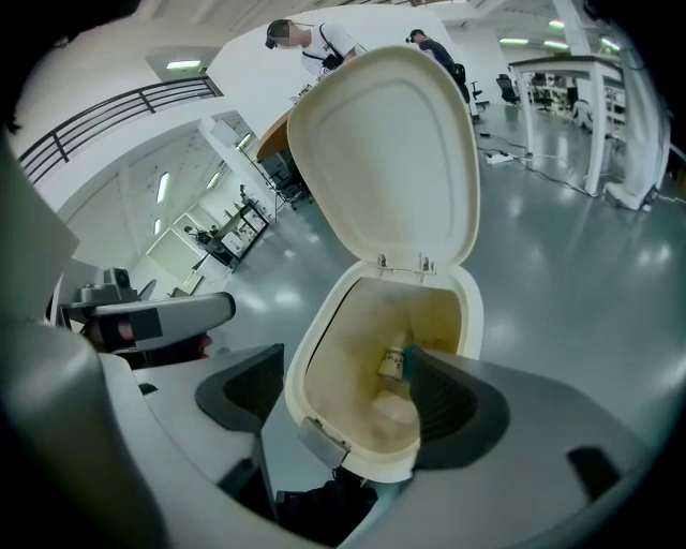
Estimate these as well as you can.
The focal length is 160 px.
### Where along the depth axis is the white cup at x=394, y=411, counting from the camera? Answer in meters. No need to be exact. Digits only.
0.3

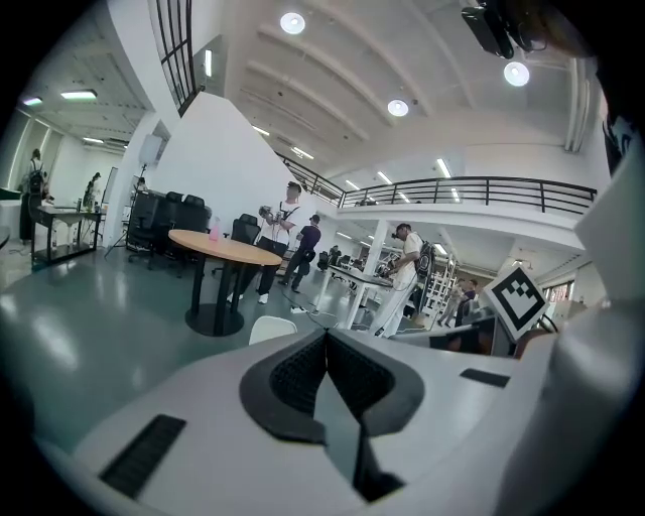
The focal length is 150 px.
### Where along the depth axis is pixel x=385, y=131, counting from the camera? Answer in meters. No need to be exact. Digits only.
4.6

